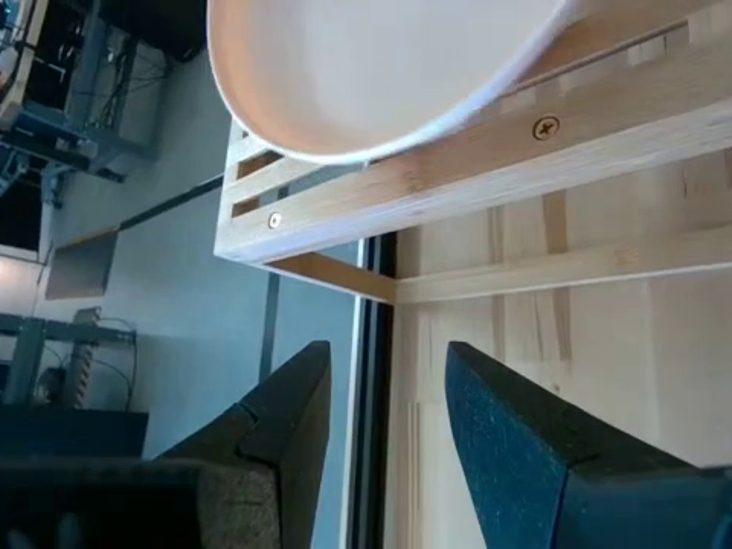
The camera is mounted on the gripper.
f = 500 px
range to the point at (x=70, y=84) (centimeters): 299.3
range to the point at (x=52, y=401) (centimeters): 265.0
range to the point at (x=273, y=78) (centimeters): 22.9
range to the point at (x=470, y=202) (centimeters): 19.1
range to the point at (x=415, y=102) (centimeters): 18.4
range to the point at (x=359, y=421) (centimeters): 38.2
